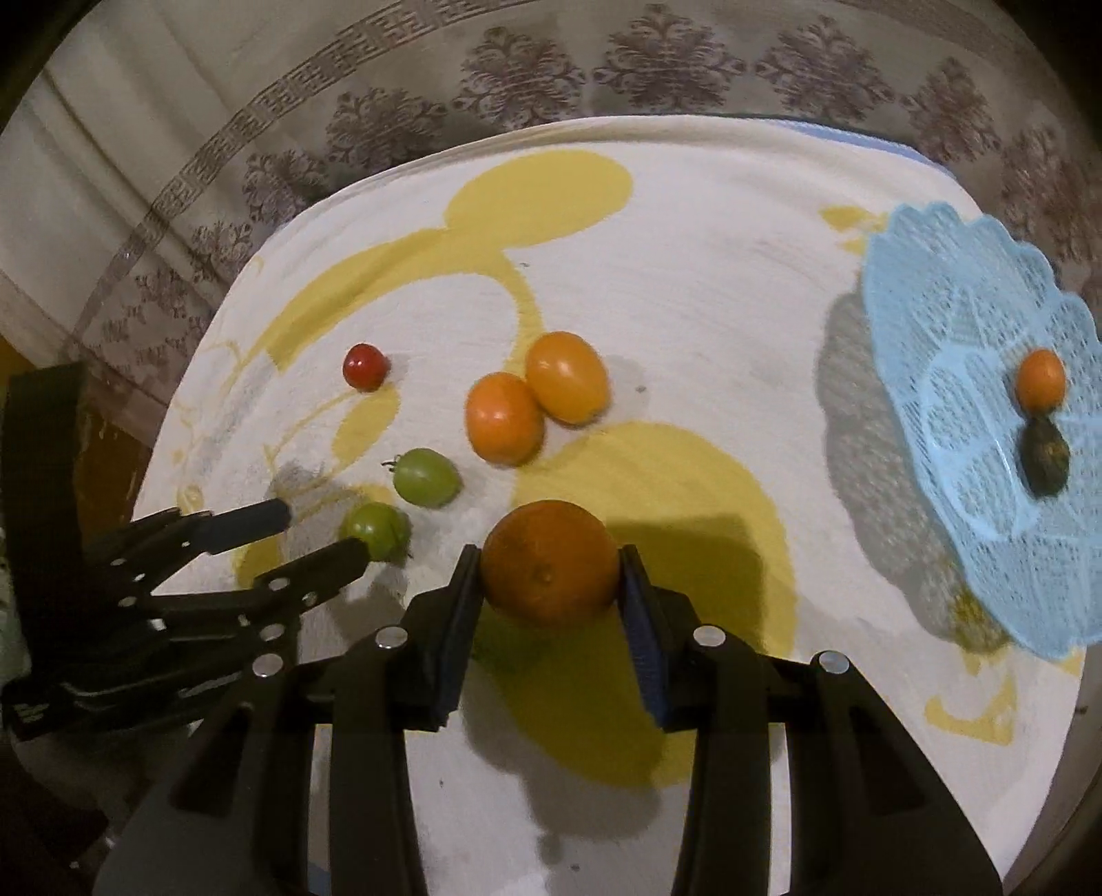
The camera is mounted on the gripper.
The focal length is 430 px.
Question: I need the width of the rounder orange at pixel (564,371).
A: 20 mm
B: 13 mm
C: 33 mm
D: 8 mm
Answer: C

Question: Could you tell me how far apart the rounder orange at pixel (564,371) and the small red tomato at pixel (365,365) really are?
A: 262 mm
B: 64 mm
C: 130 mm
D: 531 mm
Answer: C

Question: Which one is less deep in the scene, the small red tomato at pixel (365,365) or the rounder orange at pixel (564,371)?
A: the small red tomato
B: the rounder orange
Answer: B

